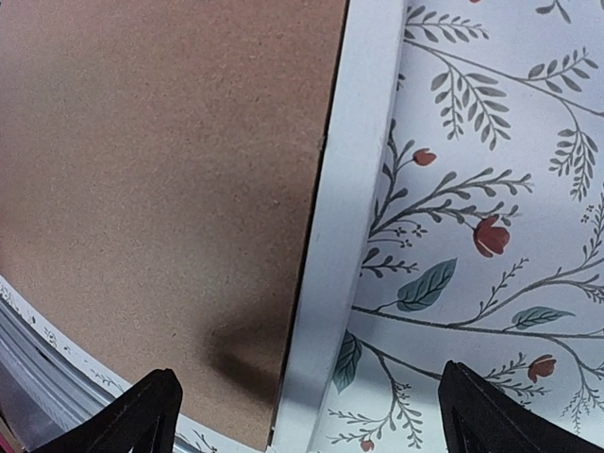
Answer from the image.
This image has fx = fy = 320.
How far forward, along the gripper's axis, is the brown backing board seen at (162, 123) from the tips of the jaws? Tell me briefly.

About 41 millimetres along the axis.

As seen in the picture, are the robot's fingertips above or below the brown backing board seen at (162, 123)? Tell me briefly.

The robot's fingertips appear below the brown backing board seen at (162, 123) in the picture.

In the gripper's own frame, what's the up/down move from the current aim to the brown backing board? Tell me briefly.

77 millimetres up.

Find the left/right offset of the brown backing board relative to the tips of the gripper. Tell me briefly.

Best guess: 49 millimetres left.

